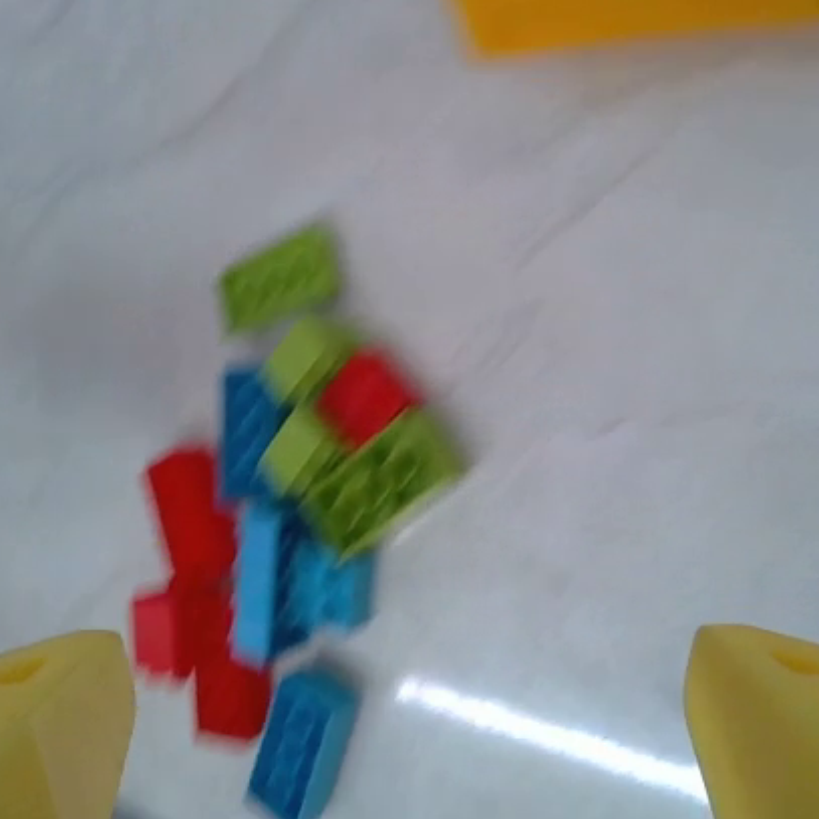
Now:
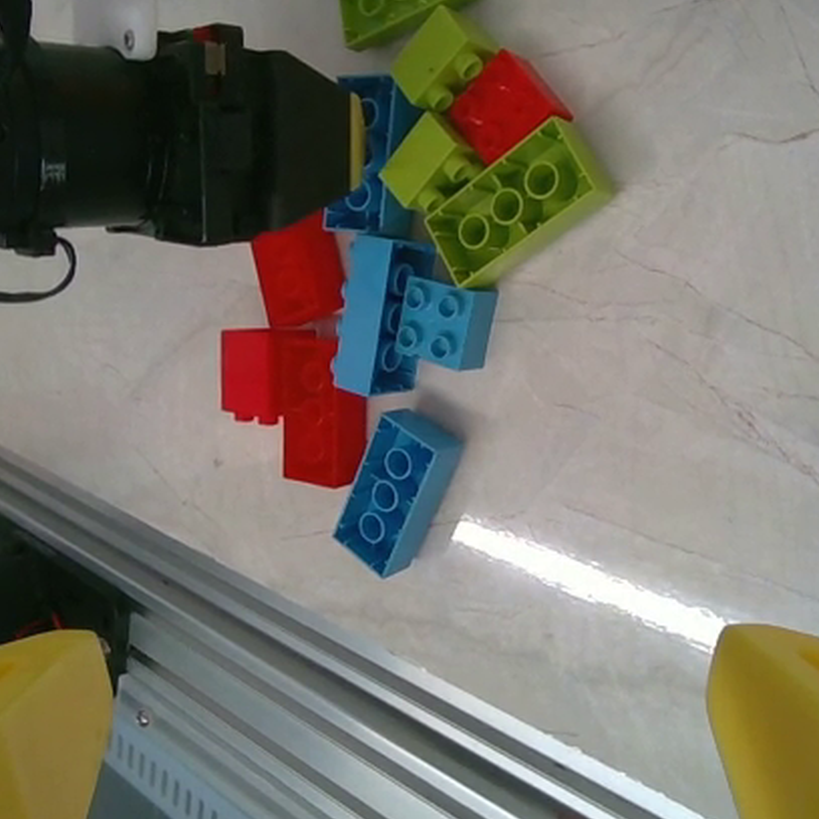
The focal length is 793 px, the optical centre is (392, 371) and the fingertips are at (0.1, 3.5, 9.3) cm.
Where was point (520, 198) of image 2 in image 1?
[384, 482]
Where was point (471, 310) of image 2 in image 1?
[354, 576]
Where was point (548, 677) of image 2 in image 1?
out of view
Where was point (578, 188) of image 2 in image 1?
[433, 471]
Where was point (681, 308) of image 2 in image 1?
[533, 571]
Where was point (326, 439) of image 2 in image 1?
[235, 696]
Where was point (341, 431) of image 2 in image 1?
[246, 690]
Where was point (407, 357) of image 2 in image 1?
[302, 617]
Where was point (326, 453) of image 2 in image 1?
[236, 710]
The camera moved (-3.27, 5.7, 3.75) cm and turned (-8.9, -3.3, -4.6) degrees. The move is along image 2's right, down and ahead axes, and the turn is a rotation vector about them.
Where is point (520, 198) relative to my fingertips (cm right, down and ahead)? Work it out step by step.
Same point in image 1: (384, 482)
Lens distortion: small
With the camera's turn undone = (384, 482) rotated by (8.9, 3.3, 4.6) degrees = (426, 359)
Disparity in y = 359 - 198 = 161 px
Pixels from centre = 359 - 371 = -12 px
Depth = (focal length * move down - pixels from centre * move ahead) / disparity = (793 * 5.7 - (-12) * 3.75) / 161 = (4520.1 - (-45)) / 161 = 4565.1 / 161 = 28.4 cm
Right of the camera = (x - centre x) * depth / focal length = (520 - 392) * 28.4 / 793 = 4.6 cm
Down from the camera = (y - centre y) * depth / focal length = (198 - 371) * 28.4 / 793 = -6.2 cm
From the fingertips = (right, down, depth) - fingertips = (4.6, -6.2, 28.4) - (0.1, 3.5, 9.3) = (4.5, -9.7, 19.1) cm
Between the fingers? no
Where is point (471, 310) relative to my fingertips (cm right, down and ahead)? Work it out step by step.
Same point in image 1: (354, 576)
Lens distortion: small
With the camera's turn undone = (354, 576) rotated by (8.9, 3.3, 4.6) degrees = (389, 447)
Disparity in y = 447 - 310 = 137 px
Pixels from centre = 447 - 371 = 76 px
Depth = (focal length * move down - pixels from centre * move ahead) / disparity = (793 * 5.7 - 76 * 3.75) / 137 = (4520.1 - 285) / 137 = 4235.1 / 137 = 30.9 cm
Right of the camera = (x - centre x) * depth / focal length = (471 - 392) * 30.9 / 793 = 3.1 cm
Down from the camera = (y - centre y) * depth / focal length = (310 - 371) * 30.9 / 793 = -2.4 cm
From the fingertips = (right, down, depth) - fingertips = (3.1, -2.4, 30.9) - (0.1, 3.5, 9.3) = (3.0, -5.9, 21.6) cm
Between the fingers? no
